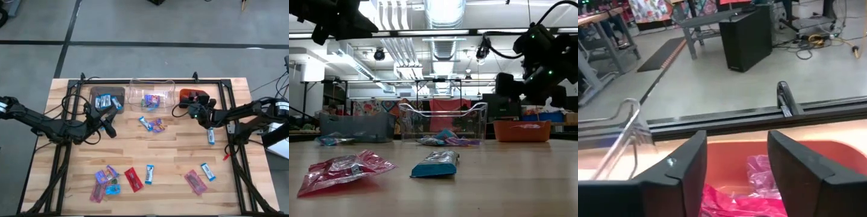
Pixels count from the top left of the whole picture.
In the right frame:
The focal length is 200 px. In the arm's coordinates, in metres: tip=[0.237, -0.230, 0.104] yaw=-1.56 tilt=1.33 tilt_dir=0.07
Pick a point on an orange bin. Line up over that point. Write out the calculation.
Orange bin: at (845, 160)
Going straight down, the gripper lands at: (761, 211)
Gap right in the image: about 0.076 m
Gap up in the image: about 0.029 m
Image right, in the arm's axes = (cos(yaw), sin(yaw)) = (cos(-1.56), sin(-1.56)) = (0.011, -1.000)
Image up, in the arm's axes = (-sin(yaw), cos(yaw)) = (1.000, 0.011)
Move = gap right * image right + gap up * image up = 0.076 * (0.011, -1.000) + 0.029 * (1.000, 0.011) = (0.030, -0.076) m
New position = tip + move = (0.237, -0.230) + (0.030, -0.076) = (0.267, -0.306) m
Distance to move = sqrt(0.030^2 + (-0.076)^2) = 0.082 m
Already lined up (within 0.02 m)? 0.082 >= 0.02, so no
